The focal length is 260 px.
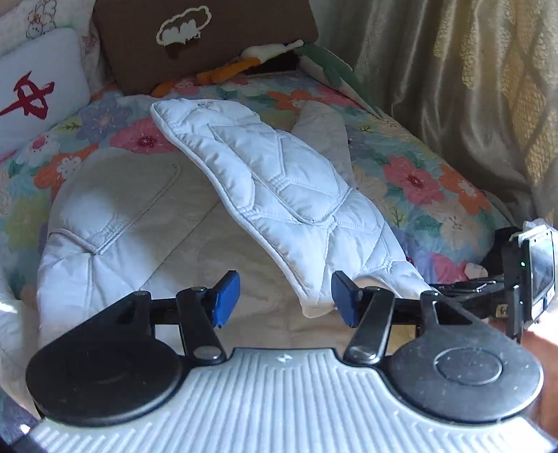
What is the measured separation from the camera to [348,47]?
37.23 inches

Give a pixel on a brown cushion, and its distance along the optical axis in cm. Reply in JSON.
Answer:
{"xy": [205, 35], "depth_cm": 53.4}

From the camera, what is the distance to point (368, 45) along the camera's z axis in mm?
878

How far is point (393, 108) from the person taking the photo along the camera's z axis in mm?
945

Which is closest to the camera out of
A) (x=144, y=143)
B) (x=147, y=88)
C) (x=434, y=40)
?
(x=144, y=143)

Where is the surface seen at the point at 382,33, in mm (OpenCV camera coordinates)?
(419, -783, 808)

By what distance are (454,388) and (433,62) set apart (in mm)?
1008

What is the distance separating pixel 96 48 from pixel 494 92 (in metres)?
1.158

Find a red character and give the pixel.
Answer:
(35,88)

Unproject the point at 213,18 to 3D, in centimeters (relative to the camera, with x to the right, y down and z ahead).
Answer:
(-17.2, -53.1, 51.1)

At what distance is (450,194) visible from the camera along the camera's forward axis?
1.907ft

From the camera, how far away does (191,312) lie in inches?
3.23

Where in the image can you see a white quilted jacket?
[103, 222]

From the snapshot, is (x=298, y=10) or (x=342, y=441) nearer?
(x=342, y=441)

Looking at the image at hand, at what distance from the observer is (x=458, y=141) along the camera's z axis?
0.702m

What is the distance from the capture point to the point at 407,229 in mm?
464

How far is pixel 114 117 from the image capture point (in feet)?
1.603

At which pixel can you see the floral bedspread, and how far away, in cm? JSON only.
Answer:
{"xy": [414, 180], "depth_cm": 57.4}

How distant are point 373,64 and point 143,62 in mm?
887

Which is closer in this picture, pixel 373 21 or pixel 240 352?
pixel 240 352

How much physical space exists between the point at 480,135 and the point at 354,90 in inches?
17.19
